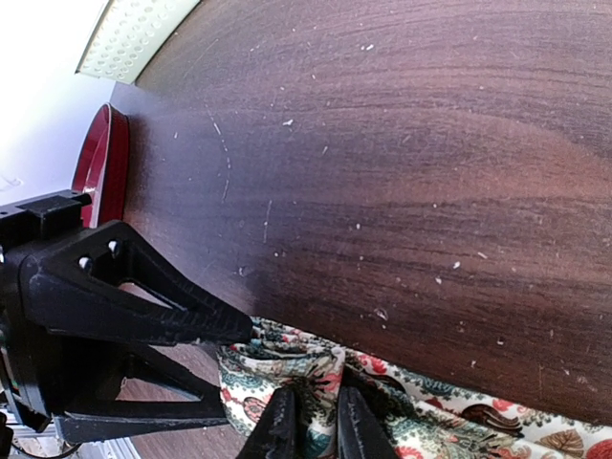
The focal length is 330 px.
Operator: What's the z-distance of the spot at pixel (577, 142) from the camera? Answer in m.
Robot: Looks like 0.064 m.
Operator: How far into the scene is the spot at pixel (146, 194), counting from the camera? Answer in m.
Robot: Estimated at 0.240 m.
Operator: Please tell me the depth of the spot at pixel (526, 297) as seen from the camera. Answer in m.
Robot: Around 0.070 m.
